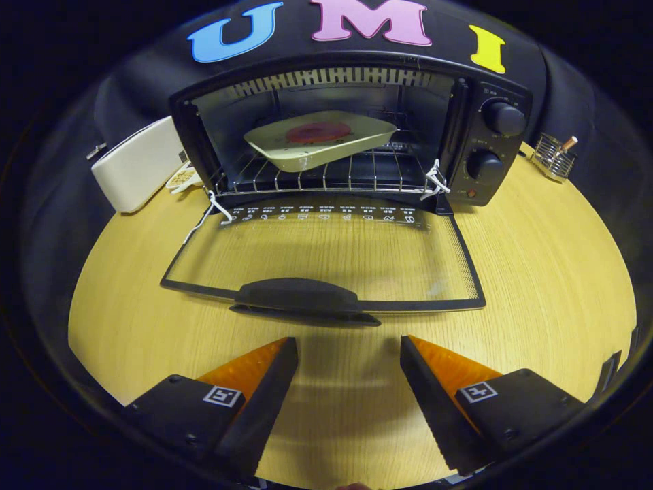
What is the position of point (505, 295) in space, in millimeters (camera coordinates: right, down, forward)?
(176, 56, 163)

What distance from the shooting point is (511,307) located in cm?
15.3

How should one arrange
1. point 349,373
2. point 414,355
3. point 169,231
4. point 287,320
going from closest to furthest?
point 414,355, point 349,373, point 287,320, point 169,231

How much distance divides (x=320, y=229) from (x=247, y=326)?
124 mm

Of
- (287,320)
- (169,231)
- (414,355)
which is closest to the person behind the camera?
(414,355)

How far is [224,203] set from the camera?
0.747 feet

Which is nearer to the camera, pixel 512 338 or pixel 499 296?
pixel 512 338

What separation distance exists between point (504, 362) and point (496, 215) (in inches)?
8.44

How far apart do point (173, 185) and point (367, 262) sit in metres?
0.363

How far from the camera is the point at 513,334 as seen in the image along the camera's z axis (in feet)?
0.443

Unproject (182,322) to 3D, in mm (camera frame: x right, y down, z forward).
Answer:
(-150, 87, 181)

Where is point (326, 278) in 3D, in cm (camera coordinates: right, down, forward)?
(0.0, 3.1, 18.0)

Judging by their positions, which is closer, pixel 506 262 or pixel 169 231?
pixel 506 262

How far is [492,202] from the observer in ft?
0.825

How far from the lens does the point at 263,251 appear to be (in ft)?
0.679

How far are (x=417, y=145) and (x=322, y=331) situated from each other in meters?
0.258

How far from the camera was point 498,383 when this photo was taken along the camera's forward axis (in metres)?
0.053

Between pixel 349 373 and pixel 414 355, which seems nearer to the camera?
pixel 414 355

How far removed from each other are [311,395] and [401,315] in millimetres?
106

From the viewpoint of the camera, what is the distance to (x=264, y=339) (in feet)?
0.545

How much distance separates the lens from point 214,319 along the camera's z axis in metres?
0.182

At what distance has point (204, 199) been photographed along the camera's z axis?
291 millimetres

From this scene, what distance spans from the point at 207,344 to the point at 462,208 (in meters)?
0.337
